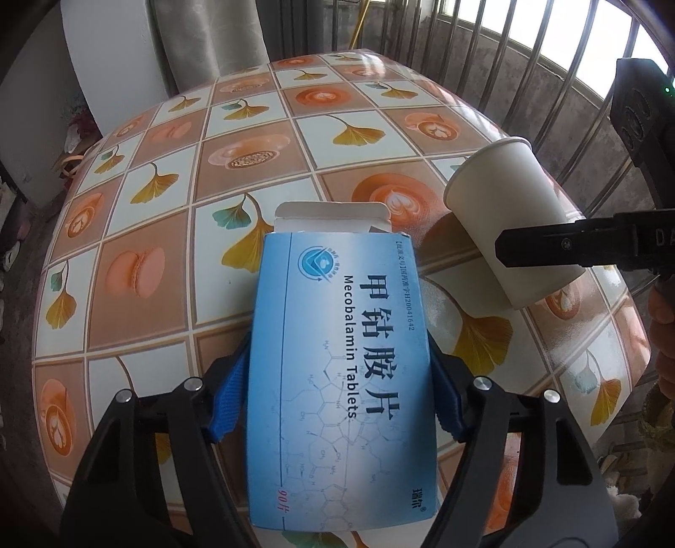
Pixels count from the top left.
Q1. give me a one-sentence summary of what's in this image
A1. A black gripper with blue pads holds a blue and white Mecobalamin Tablets box over a table with a patterned cover, while another black gripper at the right holds a white cup.

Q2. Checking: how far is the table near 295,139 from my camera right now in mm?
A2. 211

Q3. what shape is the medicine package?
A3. rectangular box

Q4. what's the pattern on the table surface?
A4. checked squares with ginkgo leaves and coffee cups

